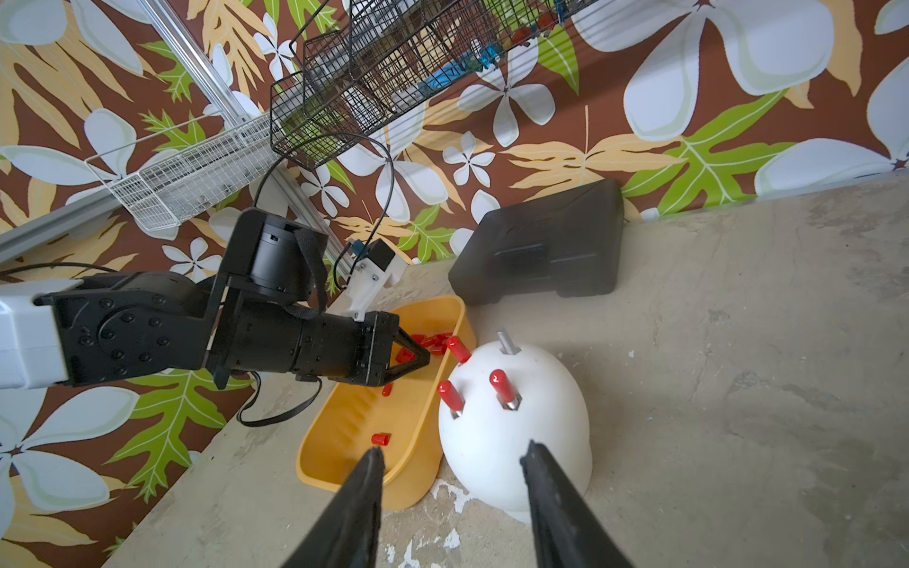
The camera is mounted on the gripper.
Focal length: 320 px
Depth to the yellow tray seen at (x=358, y=412), please.
42.3 cm
Tell me whether the yellow tray seen at (x=358, y=412) sits left of the fingers.
Yes
Which way is the white ball seen at (x=487, y=439) from the fingertips, left or right, and how far?
Right: 2.2 cm
How far in the gripper's pointing direction does the white ball seen at (x=487, y=439) lie beyond the fingertips?
8.1 cm
